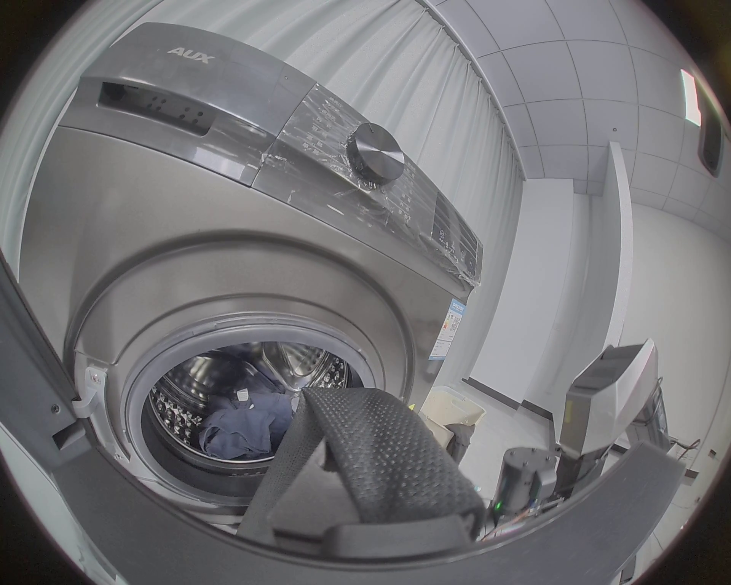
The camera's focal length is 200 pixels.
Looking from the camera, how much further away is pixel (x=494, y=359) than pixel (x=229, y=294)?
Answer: 179.6 centimeters.
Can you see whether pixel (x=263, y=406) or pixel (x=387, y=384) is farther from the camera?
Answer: Pixel (x=263, y=406).
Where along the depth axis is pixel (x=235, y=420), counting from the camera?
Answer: 26.7 centimeters.
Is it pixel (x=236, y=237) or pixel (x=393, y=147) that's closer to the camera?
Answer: Pixel (x=236, y=237).
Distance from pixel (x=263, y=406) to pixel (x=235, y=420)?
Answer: 17.3 centimeters.
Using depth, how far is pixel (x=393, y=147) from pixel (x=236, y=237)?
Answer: 16.0 centimeters.
